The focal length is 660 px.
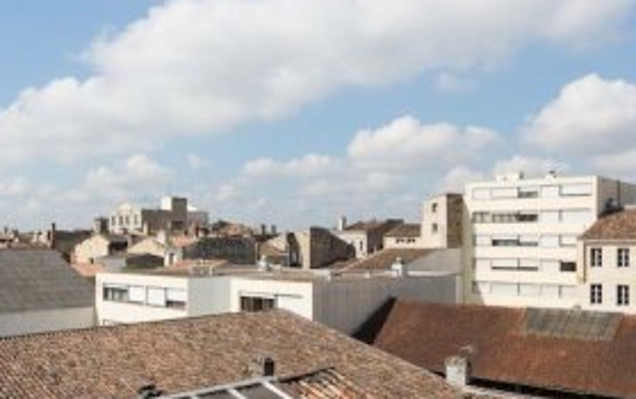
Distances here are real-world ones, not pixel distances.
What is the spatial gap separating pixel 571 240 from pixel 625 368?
1443 inches

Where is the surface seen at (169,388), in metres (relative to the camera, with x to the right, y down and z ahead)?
(-3.64, 4.64, 15.48)

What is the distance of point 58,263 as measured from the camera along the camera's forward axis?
32.3 metres

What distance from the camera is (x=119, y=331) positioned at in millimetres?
18834

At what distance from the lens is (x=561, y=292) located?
60446mm

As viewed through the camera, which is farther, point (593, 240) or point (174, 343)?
point (593, 240)

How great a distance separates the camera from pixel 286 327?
73.4 feet

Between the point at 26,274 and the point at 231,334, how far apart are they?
14.8 m

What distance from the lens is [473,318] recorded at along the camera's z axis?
30.2 m

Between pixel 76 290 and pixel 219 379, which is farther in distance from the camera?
pixel 76 290

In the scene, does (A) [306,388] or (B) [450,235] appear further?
(B) [450,235]

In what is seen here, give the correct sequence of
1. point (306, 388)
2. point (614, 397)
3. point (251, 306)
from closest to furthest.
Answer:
point (306, 388)
point (614, 397)
point (251, 306)

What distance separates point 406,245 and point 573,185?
18150 mm

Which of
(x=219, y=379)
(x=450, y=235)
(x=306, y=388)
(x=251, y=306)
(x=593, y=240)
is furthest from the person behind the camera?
(x=450, y=235)

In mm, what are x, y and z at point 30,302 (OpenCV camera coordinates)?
(-12907, 4617, 27733)

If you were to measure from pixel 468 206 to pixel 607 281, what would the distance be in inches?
641

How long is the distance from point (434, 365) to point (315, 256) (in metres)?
50.8

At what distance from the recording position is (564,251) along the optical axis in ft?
201

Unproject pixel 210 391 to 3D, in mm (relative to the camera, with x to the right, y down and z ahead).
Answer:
(-1434, 2542, 8470)

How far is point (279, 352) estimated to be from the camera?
64.9ft

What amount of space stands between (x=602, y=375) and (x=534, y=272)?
37762 millimetres

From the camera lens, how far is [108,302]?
3326 cm

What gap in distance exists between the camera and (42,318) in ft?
89.7
